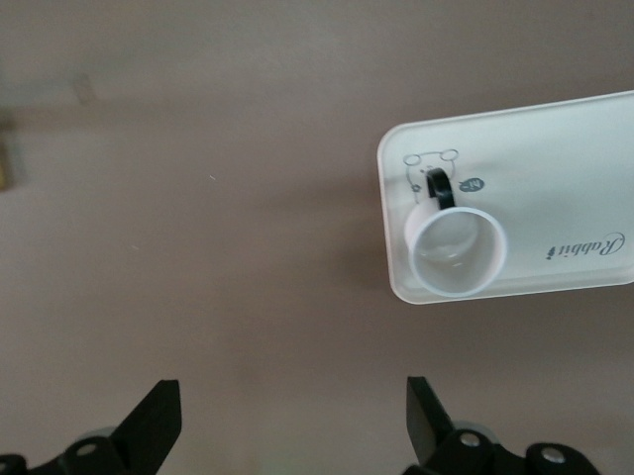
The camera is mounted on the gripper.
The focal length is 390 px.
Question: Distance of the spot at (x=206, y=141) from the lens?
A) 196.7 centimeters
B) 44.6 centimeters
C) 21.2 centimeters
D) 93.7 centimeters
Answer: B

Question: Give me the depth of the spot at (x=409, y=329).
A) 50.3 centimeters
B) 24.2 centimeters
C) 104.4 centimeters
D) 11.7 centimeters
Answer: A

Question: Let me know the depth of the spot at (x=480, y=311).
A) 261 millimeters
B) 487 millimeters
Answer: B

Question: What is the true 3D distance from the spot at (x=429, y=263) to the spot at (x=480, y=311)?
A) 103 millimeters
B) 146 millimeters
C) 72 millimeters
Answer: A

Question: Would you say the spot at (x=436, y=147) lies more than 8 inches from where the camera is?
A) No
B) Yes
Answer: B

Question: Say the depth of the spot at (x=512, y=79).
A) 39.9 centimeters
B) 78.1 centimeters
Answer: A

